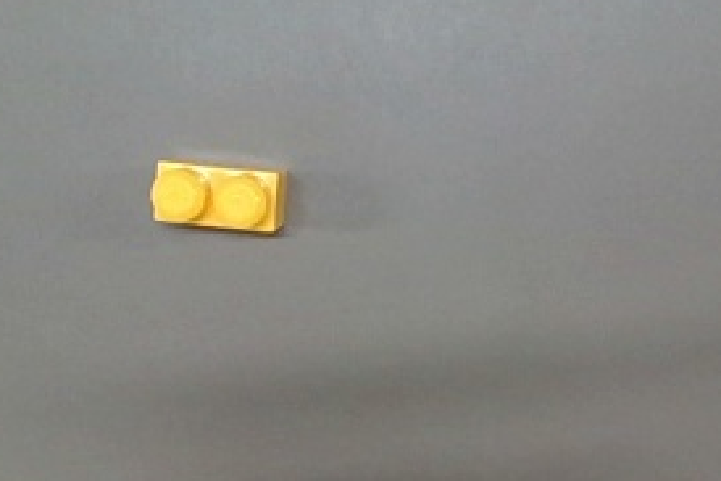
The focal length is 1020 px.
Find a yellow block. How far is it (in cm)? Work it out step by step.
Location: (240, 198)
Opposite edges: (154, 190), (285, 203)
Span in pixels = √((285 - 154)² + (203 - 190)²) = 132 px
Actual span ≈ 6.7 cm
Distance from the camera = focal length × actual span / span in pixels = 1020 × 6.7 / 132 = 51.8 cm
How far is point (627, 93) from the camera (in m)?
0.550
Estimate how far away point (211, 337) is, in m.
0.573
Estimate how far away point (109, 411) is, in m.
0.581
